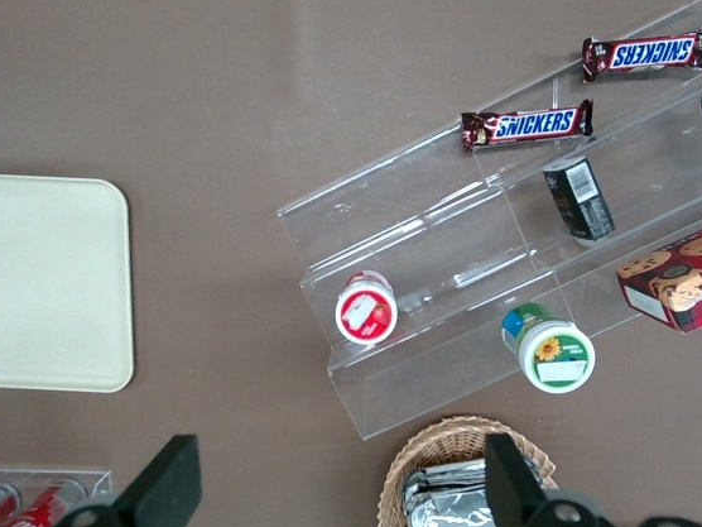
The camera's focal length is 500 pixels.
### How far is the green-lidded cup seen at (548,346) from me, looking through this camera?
13.5 inches.

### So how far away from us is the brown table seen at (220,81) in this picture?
22.1 inches.

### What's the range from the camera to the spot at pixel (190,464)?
5.4 inches.

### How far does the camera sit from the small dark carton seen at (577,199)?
17.1 inches.

